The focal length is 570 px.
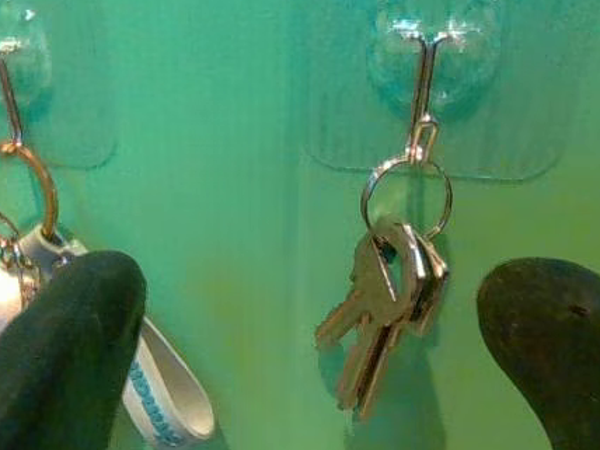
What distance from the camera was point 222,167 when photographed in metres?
0.14

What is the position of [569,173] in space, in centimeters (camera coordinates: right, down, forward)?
(5.6, -1.1, 12.1)

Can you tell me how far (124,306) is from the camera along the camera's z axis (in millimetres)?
87

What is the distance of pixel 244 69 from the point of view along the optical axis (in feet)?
0.42

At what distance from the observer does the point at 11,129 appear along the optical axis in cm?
14.4

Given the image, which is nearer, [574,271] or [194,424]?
[574,271]

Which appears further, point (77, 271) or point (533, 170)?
point (533, 170)

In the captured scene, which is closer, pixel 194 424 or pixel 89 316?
pixel 89 316

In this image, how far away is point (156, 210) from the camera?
0.15m

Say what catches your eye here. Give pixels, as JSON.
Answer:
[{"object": "clear hook", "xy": [428, 51]}]

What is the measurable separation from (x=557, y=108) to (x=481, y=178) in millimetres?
20

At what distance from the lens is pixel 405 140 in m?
0.13

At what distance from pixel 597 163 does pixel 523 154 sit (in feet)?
0.05

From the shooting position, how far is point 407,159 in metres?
0.13

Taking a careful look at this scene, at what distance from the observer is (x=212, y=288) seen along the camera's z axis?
0.15 metres

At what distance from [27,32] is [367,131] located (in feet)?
0.28

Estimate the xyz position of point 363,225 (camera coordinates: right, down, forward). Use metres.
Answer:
(0.015, 0.000, 0.136)

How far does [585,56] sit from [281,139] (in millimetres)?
64
